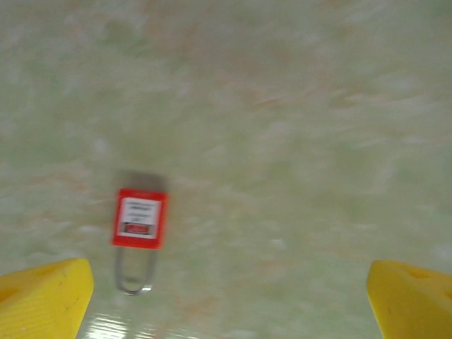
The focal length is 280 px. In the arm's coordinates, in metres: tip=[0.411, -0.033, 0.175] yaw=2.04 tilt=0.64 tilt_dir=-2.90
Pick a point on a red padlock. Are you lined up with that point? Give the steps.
Red padlock: at (140, 219)
Where the gripper would land if lowered straight down: (201, 221)
Error right in the image ≈ -0.049 m
Error up in the image ≈ 0.003 m
Image right, in the arm's axes = (cos(yaw), sin(yaw)) = (cos(2.04), sin(2.04)) = (-0.452, 0.892)
Image up, in the arm's axes = (-sin(yaw), cos(yaw)) = (-0.892, -0.452)
Move = error right × image right + error up × image up = -0.049 × (-0.452, 0.892) + 0.003 × (-0.892, -0.452) = (0.019, -0.045) m
New position = tip + move = (0.411, -0.033) + (0.019, -0.045) = (0.430, -0.078) m
Distance to move = √(0.019² + (-0.045)²) = 0.049 m
Lined up (within 0.02 m)? 0.049 ≥ 0.02, so no
